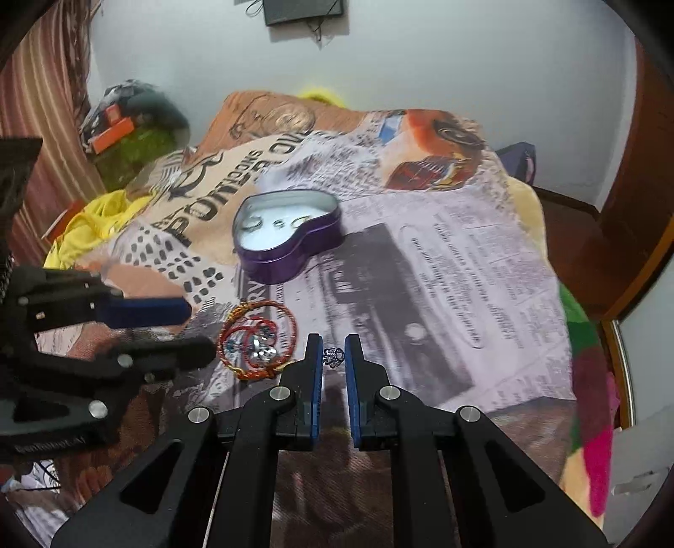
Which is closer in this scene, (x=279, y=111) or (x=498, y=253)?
(x=498, y=253)

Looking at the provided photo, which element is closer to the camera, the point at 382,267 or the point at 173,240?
the point at 382,267

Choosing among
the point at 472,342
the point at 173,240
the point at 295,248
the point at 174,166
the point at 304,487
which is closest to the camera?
the point at 304,487

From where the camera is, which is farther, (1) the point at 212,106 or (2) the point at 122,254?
(1) the point at 212,106

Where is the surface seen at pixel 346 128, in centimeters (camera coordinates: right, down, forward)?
(4.4, -37.2, 57.1)

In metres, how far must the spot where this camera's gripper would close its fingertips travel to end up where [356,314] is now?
0.049

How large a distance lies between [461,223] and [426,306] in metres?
0.115

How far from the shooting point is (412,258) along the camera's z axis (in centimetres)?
20.5

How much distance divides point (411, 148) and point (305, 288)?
445 millimetres

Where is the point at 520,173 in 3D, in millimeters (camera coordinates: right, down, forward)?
(962, -523, 959)

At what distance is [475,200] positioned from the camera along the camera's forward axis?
27.1 centimetres

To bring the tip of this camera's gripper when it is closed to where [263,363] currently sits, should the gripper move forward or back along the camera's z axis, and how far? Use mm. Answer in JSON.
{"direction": "forward", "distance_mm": 26}

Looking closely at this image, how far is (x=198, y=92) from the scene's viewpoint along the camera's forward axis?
1154 mm

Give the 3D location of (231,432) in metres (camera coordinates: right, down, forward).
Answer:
(-0.029, 0.045, 0.063)

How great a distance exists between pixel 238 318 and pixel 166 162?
1.108 metres

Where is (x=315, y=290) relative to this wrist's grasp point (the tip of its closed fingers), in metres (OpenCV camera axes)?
(-0.011, -0.028, 0.064)

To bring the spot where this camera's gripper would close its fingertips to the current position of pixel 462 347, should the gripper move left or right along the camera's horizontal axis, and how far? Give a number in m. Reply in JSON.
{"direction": "right", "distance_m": 0.083}

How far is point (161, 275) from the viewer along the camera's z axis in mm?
196

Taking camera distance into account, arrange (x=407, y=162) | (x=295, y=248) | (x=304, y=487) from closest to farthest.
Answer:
1. (x=304, y=487)
2. (x=295, y=248)
3. (x=407, y=162)

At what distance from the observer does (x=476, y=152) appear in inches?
17.85

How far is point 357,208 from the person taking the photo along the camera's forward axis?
0.871ft

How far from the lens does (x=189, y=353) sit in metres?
0.107

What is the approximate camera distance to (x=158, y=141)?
125.4 cm

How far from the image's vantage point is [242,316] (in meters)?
0.184

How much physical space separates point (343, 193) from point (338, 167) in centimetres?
5.5

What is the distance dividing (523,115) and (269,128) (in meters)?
1.399

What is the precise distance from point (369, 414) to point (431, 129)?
0.657 meters
